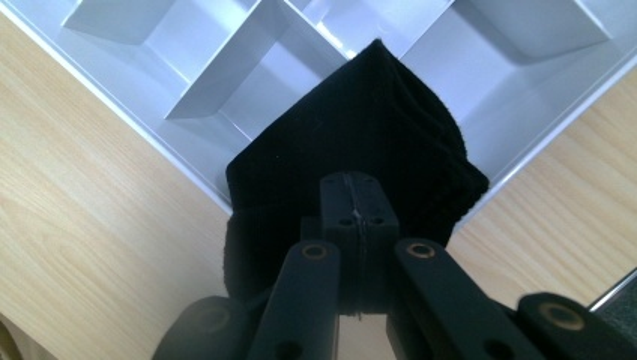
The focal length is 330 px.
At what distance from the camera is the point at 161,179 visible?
0.707ft

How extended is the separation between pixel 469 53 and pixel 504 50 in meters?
0.019

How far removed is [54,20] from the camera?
0.147 m

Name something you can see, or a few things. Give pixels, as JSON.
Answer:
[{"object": "black cloth", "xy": [361, 141]}]

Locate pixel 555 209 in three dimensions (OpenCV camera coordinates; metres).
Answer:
(0.149, 0.019, 0.203)

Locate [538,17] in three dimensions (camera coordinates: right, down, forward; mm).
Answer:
(106, -78, 156)

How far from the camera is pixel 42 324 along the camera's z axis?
9.60 inches

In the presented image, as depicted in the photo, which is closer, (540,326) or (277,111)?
(540,326)

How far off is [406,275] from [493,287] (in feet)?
0.613

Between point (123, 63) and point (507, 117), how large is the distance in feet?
0.636

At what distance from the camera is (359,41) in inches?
7.53

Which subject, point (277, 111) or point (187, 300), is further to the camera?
point (187, 300)

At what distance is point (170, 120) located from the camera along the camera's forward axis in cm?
15.4

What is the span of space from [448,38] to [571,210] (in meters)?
0.132

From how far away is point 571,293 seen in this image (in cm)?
21.2

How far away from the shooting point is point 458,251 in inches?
8.32

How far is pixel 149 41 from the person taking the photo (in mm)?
199

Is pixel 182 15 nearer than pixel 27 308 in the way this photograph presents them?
Yes
